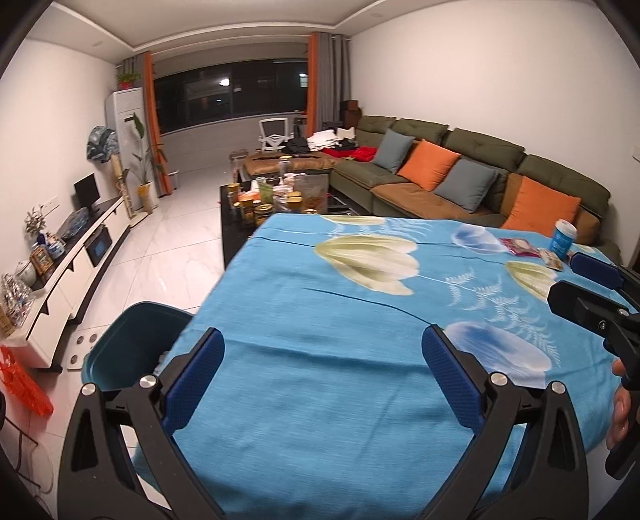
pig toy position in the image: Pig toy not visible
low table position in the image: (230,230)
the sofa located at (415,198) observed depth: 1.56 m
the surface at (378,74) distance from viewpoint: 2.59 m
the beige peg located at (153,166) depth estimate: Beige peg not visible
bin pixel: (120,352)
